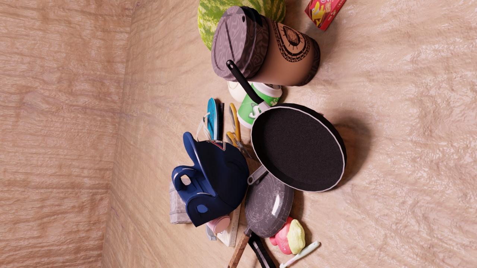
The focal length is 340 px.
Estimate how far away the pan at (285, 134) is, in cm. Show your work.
Edge pixels: (228, 60), (333, 187)
Actual span parallel to the image plane: about 36.1 cm
Apparent span = sqrt((333 - 228)^2 + (187 - 60)^2) = 165 px
Depth = focal length * actual span / apparent span = 340 * 36.1 / 165 = 74.4 cm
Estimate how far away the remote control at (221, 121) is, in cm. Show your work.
Edge pixels: (221, 102), (221, 140)
Actual span parallel to the image plane: about 13.8 cm
Apparent span = 140 - 102 = 38 px
Depth = focal length * actual span / apparent span = 340 * 13.8 / 38 = 123.5 cm
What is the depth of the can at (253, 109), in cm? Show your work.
Edge pixels: (270, 84), (248, 128)
Actual span parallel to the image plane: about 13.9 cm
Apparent span = sqrt((270 - 248)^2 + (128 - 84)^2) = 49 px
Depth = focal length * actual span / apparent span = 340 * 13.9 / 49 = 96.4 cm
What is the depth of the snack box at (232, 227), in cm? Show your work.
Edge pixels: (239, 205), (233, 247)
Actual span parallel to the image plane: about 13.7 cm
Apparent span = sqrt((239 - 233)^2 + (247 - 205)^2) = 42 px
Depth = focal length * actual span / apparent span = 340 * 13.7 / 42 = 110.9 cm
